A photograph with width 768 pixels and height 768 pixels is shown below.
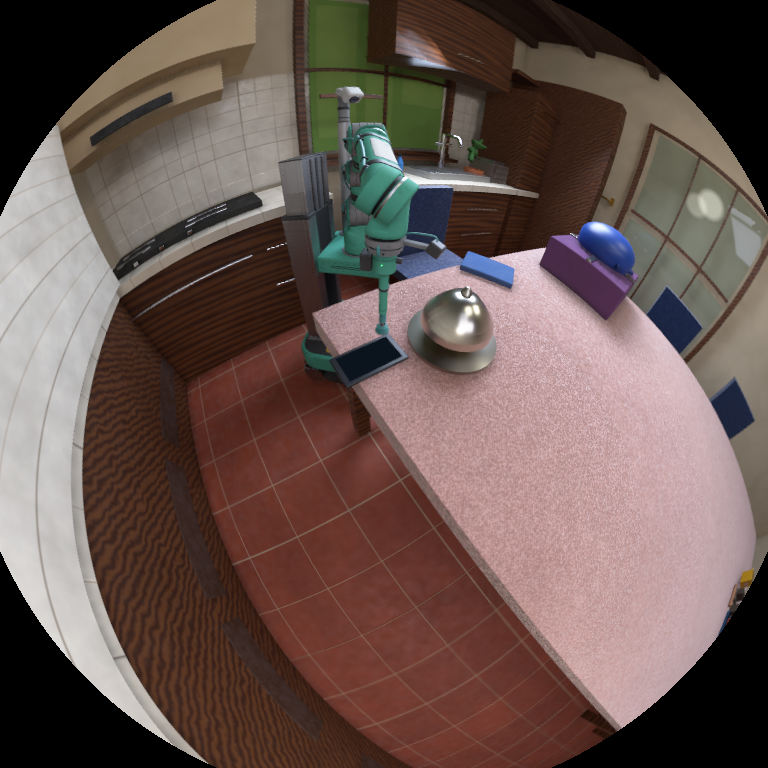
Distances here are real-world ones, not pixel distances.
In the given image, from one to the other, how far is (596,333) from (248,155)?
2388 millimetres

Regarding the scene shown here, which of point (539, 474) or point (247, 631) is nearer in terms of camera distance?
point (539, 474)

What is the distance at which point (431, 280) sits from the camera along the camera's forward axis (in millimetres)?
844

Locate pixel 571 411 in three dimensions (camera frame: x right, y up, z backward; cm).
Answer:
(52.1, -7.6, -56.4)

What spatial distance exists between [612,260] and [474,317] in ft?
3.190

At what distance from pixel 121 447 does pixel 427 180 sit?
2331mm

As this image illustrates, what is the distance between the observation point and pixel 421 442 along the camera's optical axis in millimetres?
520

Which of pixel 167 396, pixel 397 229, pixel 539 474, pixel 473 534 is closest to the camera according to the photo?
pixel 397 229

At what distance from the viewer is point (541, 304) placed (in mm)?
818

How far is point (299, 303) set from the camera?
1634mm

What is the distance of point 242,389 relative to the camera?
4.837 ft

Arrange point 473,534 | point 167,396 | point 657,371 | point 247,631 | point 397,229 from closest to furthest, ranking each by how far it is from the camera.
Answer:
point 397,229 → point 473,534 → point 247,631 → point 657,371 → point 167,396

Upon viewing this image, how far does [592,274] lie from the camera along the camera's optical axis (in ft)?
2.543

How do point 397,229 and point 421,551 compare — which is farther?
point 421,551

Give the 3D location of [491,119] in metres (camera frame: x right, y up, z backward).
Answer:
(1.079, 2.655, -1.348)

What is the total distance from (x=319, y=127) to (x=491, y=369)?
2.142m

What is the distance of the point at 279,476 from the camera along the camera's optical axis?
119.3 centimetres

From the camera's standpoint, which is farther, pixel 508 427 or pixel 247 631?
pixel 247 631

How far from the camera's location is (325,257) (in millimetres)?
936

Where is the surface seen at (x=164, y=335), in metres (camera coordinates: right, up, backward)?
(-1.364, 0.301, -1.130)

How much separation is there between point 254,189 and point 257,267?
0.862 m

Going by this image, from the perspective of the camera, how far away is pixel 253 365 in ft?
5.188

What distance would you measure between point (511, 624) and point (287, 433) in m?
1.637
